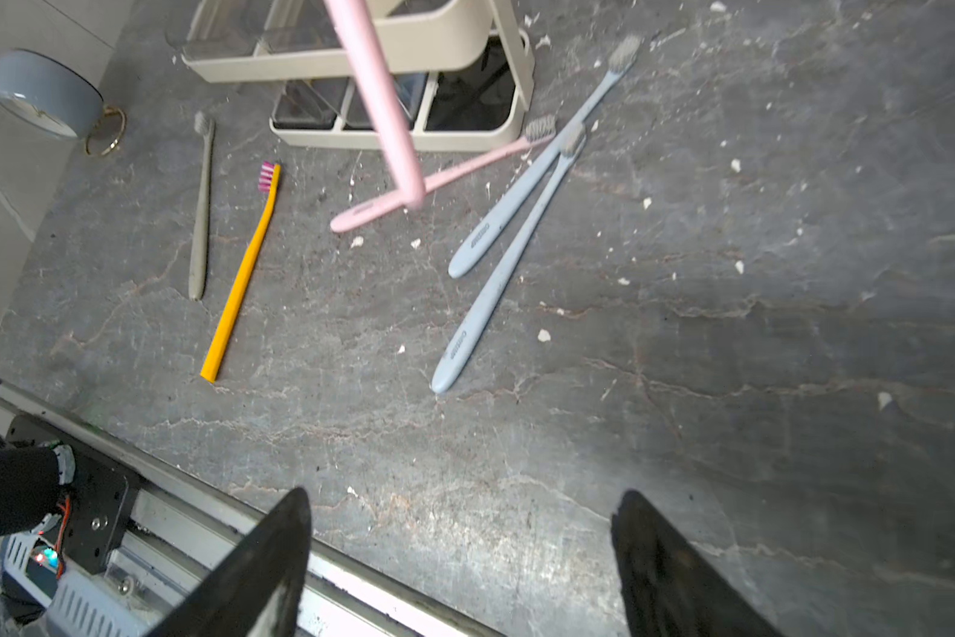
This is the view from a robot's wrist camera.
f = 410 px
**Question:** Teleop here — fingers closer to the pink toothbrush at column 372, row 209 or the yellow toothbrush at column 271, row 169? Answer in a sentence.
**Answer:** Between the pink toothbrush at column 372, row 209 and the yellow toothbrush at column 271, row 169, the end effector is closest to the pink toothbrush.

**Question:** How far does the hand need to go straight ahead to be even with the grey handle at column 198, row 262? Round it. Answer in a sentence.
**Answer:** The approach depth from the fingertips to the grey handle at column 198, row 262 is about 26 centimeters.

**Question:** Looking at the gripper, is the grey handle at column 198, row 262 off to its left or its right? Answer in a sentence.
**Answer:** The grey handle at column 198, row 262 lies to the gripper's left.

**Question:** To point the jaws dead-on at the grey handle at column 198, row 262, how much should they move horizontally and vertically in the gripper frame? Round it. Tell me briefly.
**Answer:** You'd move 24 centimeters left and 7 centimeters down.

